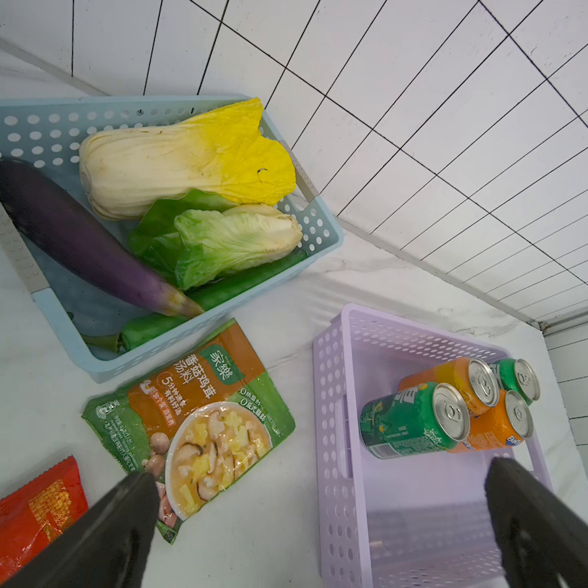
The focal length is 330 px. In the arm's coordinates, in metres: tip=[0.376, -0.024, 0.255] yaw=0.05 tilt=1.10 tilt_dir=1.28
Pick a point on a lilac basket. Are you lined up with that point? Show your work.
Lilac basket: at (405, 529)
Spot straight below the gripper: (141, 495)
Gap right in the picture: about 0.300 m
Gap up in the picture: about -0.032 m
Picture right, in the arm's axes = (cos(yaw), sin(yaw)) = (cos(0.05), sin(0.05)) = (0.999, 0.050)
Picture up, in the arm's axes = (-sin(yaw), cos(yaw)) = (-0.050, 0.999)
Move = gap right * picture right + gap up * picture up = 0.300 * (0.999, 0.050) + (-0.032) * (-0.050, 0.999) = (0.301, -0.017) m
Target = tip + move = (0.376, -0.024) + (0.301, -0.017) = (0.677, -0.041) m
Distance to move = sqrt(0.301^2 + (-0.017)^2) = 0.301 m
Lined up (within 0.02 m)? 0.301 >= 0.02, so no
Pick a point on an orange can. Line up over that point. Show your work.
Orange can: at (468, 374)
Spot straight below the gripper: (141, 495)
Gap right in the picture: about 0.302 m
Gap up in the picture: about 0.113 m
Picture right, in the arm's axes = (cos(yaw), sin(yaw)) = (cos(0.05), sin(0.05)) = (0.999, 0.050)
Picture up, in the arm's axes = (-sin(yaw), cos(yaw)) = (-0.050, 0.999)
Move = gap right * picture right + gap up * picture up = 0.302 * (0.999, 0.050) + 0.113 * (-0.050, 0.999) = (0.296, 0.128) m
Target = tip + move = (0.376, -0.024) + (0.296, 0.128) = (0.672, 0.104) m
Distance to move = sqrt(0.296^2 + 0.128^2) = 0.322 m
Lined up before moving (within 0.02 m)? 0.322 >= 0.02, so no
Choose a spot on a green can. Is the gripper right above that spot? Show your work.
Green can: at (419, 419)
Spot straight below the gripper: (141, 495)
Gap right in the picture: about 0.224 m
Gap up in the picture: about 0.062 m
Picture right, in the arm's axes = (cos(yaw), sin(yaw)) = (cos(0.05), sin(0.05)) = (0.999, 0.050)
Picture up, in the arm's axes = (-sin(yaw), cos(yaw)) = (-0.050, 0.999)
Move = gap right * picture right + gap up * picture up = 0.224 * (0.999, 0.050) + 0.062 * (-0.050, 0.999) = (0.221, 0.073) m
Target = tip + move = (0.376, -0.024) + (0.221, 0.073) = (0.597, 0.049) m
Distance to move = sqrt(0.221^2 + 0.073^2) = 0.233 m
Lined up (within 0.02 m)? 0.233 >= 0.02, so no
